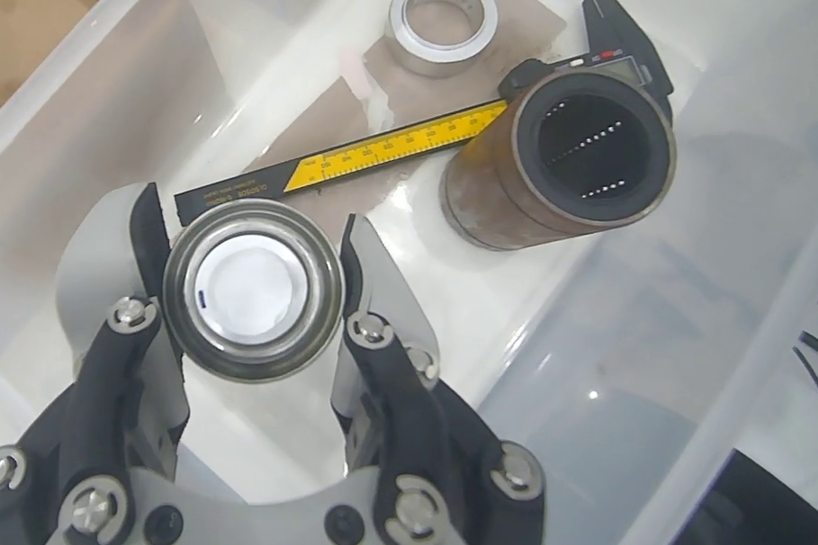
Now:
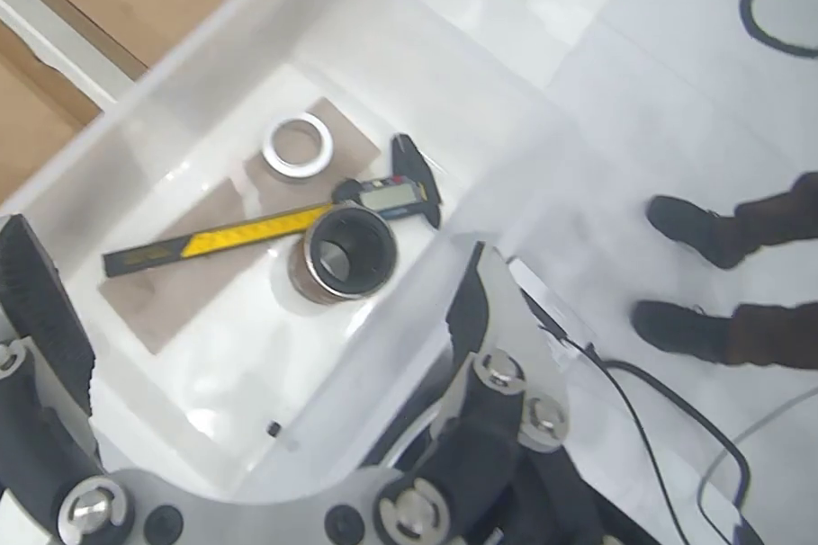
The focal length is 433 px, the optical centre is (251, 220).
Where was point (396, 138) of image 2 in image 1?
[589, 0]
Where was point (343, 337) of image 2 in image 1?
[536, 299]
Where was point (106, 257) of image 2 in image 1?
[179, 199]
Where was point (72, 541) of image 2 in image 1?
on the gripper
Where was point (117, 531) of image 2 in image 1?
on the gripper
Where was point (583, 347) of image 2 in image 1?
[739, 307]
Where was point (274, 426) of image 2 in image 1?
hidden
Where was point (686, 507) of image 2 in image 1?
out of view
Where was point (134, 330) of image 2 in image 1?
hidden
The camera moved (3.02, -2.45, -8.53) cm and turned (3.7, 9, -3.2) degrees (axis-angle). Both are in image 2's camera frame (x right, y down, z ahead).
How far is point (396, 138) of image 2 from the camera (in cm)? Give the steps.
Same point in image 1: (589, 0)
Lens distortion: too large to triangulate
Depth by eye ≈ 31.3 cm
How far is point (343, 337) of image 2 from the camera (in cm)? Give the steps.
Same point in image 1: (536, 299)
Lens distortion: small
Without the rotation = (536, 299) rotated by (-3.7, -9, 3.2) degrees = (445, 333)
Disparity in x = 445 − 343 = 102 px
Pixels from centre = 445 − 251 = 194 px
Depth = (focal length × move right − pixels from centre × move ahead) ÷ disparity = (433 × 3.02 − 194 × (-8.53)) ÷ 102 = (1307.66 − (-1654.82)) ÷ 102 = 2962.48 ÷ 102 = 29.0 cm
